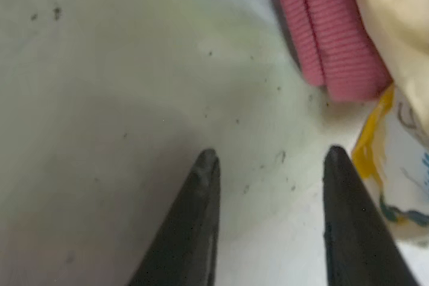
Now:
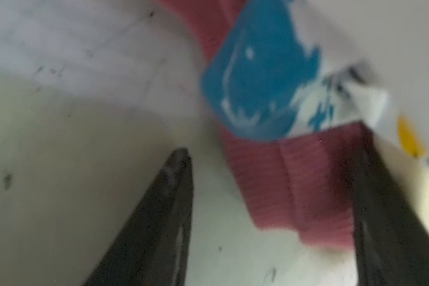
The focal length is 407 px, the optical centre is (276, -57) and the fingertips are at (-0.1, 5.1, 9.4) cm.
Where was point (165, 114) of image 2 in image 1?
out of view
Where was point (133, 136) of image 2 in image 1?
[163, 1]
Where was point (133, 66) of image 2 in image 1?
out of view
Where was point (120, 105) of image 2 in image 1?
out of view
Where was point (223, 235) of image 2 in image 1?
[241, 105]
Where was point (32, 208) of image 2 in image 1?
[78, 45]
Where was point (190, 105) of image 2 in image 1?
out of view
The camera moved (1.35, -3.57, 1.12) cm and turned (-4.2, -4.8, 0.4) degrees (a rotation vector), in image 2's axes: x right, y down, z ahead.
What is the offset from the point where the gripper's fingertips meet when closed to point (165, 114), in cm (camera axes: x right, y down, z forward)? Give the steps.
Same point in image 1: out of view, so can't triangulate
Depth: about 9.9 cm
Right of the camera: about -2.7 cm
Down from the camera: about 3.9 cm
Offset = (right, down, depth) - fingertips = (-2.7, 3.9, 9.9) - (-0.1, 5.1, 9.4) = (-2.6, -1.2, 0.5) cm
Would the fingertips close on that exact spot? maybe
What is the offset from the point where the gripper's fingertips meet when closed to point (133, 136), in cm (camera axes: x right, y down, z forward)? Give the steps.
Same point in image 1: (163, 1)
Lens distortion: small
With the camera's turn undone = (163, 1) rotated by (4.2, 4.8, -0.4) degrees = (200, -29)
Shift in y = -29 - 136 = -165 px
Pixels from centre = -29 - (-57) = 28 px
Depth = (focal length * move down - pixels from centre * move ahead) / shift = (407 * (-3.57) - 28 * 1.12) / (-165) = (-1452.99 - 31.36) / (-165) = -1484.35 / (-165) = 9.0 cm
Right of the camera: about -3.2 cm
Down from the camera: about 4.0 cm
Offset = (right, down, depth) - fingertips = (-3.2, 4.0, 9.0) - (-0.1, 5.1, 9.4) = (-3.1, -1.1, -0.4) cm
Would the fingertips close on that exact spot? maybe
